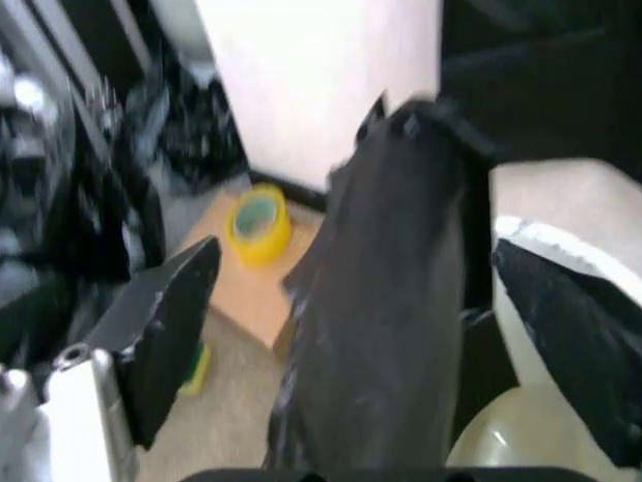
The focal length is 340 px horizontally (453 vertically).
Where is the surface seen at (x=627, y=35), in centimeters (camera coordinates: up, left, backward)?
(13.1, -26.1, -28.6)

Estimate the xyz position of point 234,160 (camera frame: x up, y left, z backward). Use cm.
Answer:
(15.9, 22.6, -87.9)

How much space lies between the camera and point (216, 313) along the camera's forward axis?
0.61m

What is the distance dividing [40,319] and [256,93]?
0.51m

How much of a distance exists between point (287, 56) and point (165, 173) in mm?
493

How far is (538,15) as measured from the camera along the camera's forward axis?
0.30 m

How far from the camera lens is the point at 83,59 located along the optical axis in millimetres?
851

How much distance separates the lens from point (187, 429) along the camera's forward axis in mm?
537

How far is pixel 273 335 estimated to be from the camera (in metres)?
0.54

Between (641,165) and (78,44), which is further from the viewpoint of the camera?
(78,44)

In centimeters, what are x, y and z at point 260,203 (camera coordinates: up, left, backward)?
(5.5, 11.8, -65.7)

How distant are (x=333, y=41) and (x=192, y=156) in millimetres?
518

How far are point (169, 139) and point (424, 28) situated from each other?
0.70 meters

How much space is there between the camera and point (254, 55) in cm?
58.9

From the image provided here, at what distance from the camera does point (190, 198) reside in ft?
2.81

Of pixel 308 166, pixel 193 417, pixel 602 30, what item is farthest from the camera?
pixel 308 166

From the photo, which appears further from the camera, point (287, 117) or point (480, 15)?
point (287, 117)

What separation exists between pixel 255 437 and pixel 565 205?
491mm

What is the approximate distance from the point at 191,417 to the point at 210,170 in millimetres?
487

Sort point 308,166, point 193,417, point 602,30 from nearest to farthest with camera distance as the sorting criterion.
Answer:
point 602,30
point 193,417
point 308,166

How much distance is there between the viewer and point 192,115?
949mm

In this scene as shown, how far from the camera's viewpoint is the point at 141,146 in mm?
947

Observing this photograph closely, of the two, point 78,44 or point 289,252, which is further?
point 78,44
